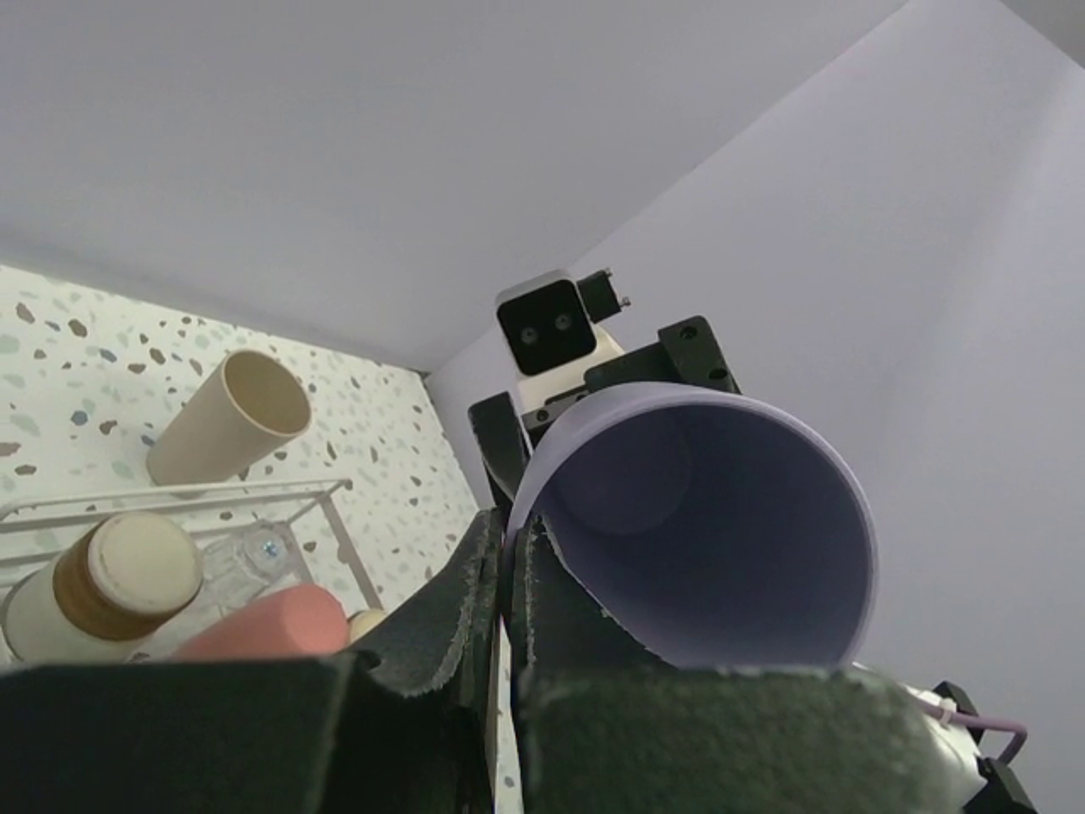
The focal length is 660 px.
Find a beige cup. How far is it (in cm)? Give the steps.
Pixel: (243, 428)
Endpoints: (192, 397), (255, 459)
Size in pixels = sqrt((255 - 192)^2 + (459 - 397)^2) = 88 px
Physical size: about 6.9 cm
Depth = focal length * physical size / size in pixels = 660 * 6.9 / 88 = 51.8 cm
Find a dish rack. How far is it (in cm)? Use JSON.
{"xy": [39, 526], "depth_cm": 46.5}
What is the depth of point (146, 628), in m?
0.377
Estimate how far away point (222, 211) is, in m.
0.642
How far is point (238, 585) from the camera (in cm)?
46.1
